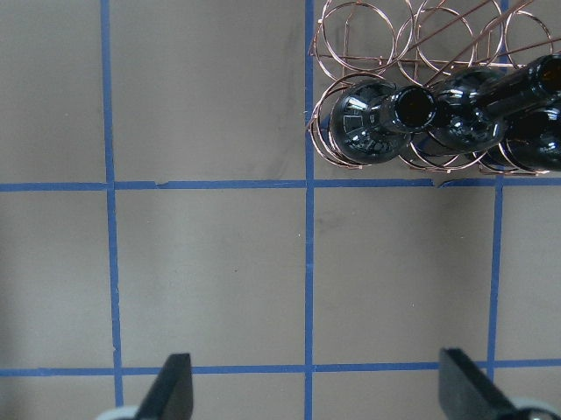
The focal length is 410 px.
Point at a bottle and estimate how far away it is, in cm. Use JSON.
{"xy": [374, 117], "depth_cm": 29.8}
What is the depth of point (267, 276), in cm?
51.3
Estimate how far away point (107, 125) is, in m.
0.490
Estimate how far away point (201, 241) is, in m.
0.506
